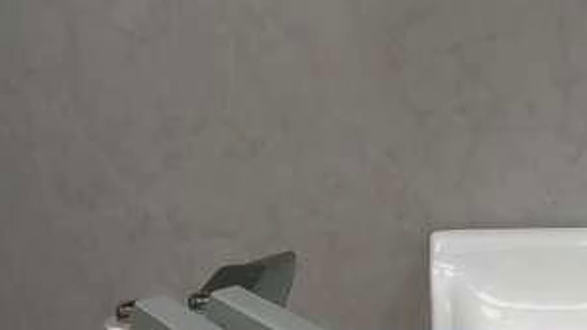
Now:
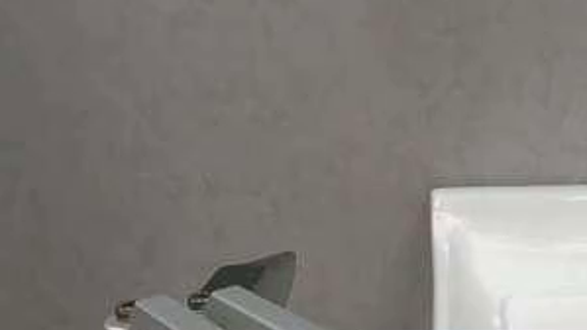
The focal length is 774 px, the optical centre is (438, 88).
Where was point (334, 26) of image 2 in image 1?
[317, 44]
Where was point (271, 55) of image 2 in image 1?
[245, 78]
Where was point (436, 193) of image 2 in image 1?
[436, 237]
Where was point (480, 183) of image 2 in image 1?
[485, 224]
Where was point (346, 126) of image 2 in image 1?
[331, 159]
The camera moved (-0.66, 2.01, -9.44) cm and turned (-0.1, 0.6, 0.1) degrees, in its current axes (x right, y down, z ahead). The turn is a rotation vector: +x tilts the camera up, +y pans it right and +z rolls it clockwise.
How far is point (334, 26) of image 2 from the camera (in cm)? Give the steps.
Match in image 1: (317, 44)
Lens distortion: small
Corrected for the turn = (317, 44) rotated by (0.1, -0.6, -0.1) degrees = (309, 43)
Disparity in x = 309 - 334 = -25 px
Pixels from centre = 309 - 438 = -129 px
Depth = (focal length × move right - pixels from centre × move ahead) / disparity = (774 × (-0.66) - (-129) × (-9.44)) / (-25) = (-510.84 - 1217.76) / (-25) = -1728.6 / (-25) = 69.1 cm
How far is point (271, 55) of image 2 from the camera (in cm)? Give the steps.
Match in image 1: (245, 78)
Lens distortion: small
Corrected for the turn = (245, 78) rotated by (0.1, -0.6, -0.1) degrees = (236, 77)
Disparity in x = 236 - 271 = -35 px
Pixels from centre = 236 - 438 = -202 px
Depth = (focal length × move right - pixels from centre × move ahead) / disparity = (774 × (-0.66) - (-202) × (-9.44)) / (-35) = (-510.84 - 1906.88) / (-35) = -2417.72 / (-35) = 69.1 cm
